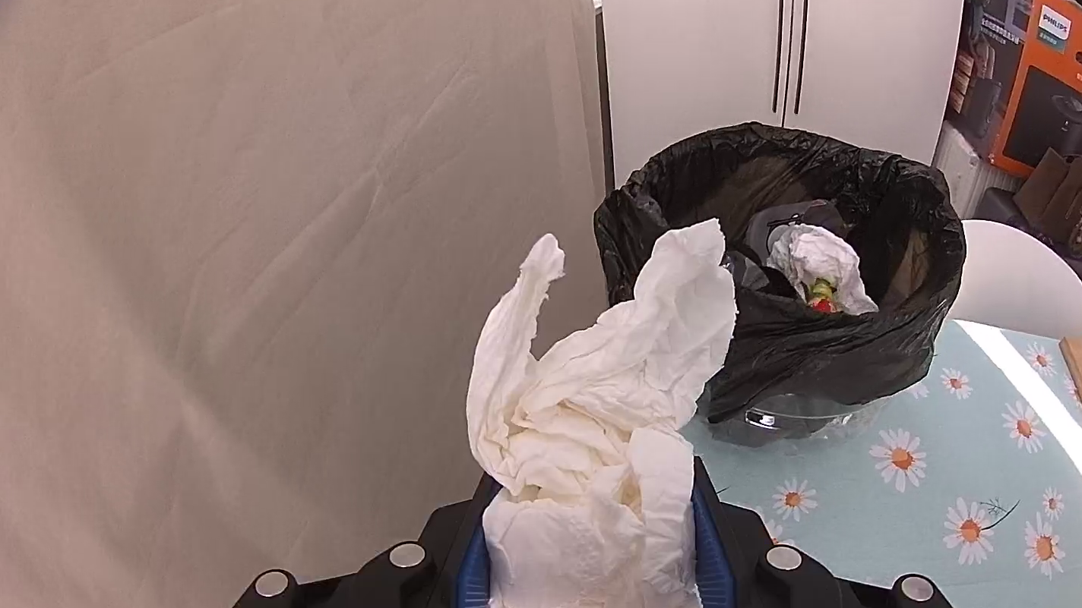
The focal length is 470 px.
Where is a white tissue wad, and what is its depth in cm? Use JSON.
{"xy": [587, 527], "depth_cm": 8.7}
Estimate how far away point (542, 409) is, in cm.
10.3
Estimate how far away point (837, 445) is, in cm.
35.5
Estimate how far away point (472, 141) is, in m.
0.526
